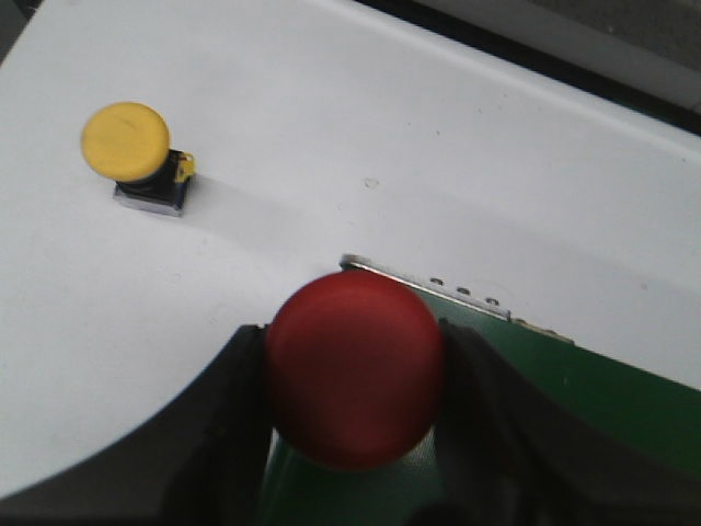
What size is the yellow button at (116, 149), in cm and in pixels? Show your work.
True size ≈ 3.7 cm
Edges: (96, 170), (155, 112)
Size in the image = √((155 − 96)² + (170 − 112)²) = 83 px
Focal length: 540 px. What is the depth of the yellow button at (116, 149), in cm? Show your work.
Distance from the camera = focal length × true size ÷ size in the image = 540 × 3.7 ÷ 83 = 24.1 cm
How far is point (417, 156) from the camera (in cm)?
33.7
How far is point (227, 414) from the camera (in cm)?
8.5
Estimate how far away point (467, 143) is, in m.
0.34
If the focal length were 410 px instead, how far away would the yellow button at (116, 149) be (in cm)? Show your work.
Distance from the camera = focal length × true size ÷ size in the image = 410 × 3.7 ÷ 83 = 18.3 cm
